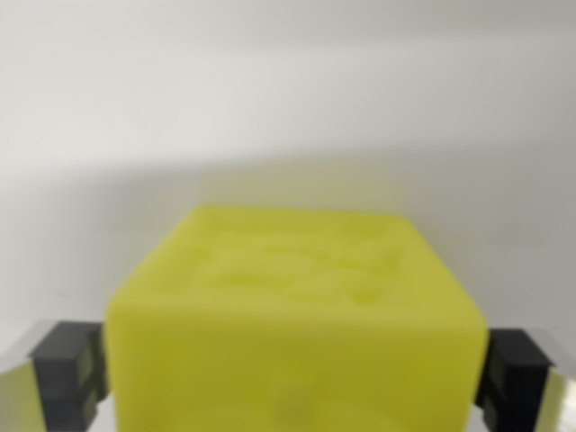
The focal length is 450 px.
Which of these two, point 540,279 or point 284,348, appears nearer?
point 284,348

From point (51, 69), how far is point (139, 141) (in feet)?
0.082

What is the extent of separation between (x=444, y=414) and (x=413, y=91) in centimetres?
7.0

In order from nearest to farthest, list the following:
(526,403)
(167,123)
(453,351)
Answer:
(453,351)
(526,403)
(167,123)

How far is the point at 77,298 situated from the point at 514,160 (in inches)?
4.66

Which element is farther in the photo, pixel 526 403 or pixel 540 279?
pixel 540 279

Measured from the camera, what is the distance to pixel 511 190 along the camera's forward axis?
0.115m

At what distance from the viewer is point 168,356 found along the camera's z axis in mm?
71

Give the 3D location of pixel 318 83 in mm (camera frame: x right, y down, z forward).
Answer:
(5, -32, 107)

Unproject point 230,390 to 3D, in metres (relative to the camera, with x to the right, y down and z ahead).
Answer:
(-0.010, 0.027, 0.073)

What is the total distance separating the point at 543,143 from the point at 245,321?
0.087m

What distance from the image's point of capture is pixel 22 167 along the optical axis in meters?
0.113

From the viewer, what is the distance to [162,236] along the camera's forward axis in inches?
4.65

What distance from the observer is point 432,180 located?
0.374ft

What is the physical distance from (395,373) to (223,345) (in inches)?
1.06

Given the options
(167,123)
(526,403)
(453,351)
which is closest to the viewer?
(453,351)

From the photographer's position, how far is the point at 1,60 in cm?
10.6

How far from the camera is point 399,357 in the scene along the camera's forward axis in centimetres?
7.0

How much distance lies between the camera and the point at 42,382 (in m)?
0.087

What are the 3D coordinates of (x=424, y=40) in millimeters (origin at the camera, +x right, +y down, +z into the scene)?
(29, -40, 104)

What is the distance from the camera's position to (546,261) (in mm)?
121

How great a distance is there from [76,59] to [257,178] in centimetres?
4.9

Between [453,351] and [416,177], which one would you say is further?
[416,177]
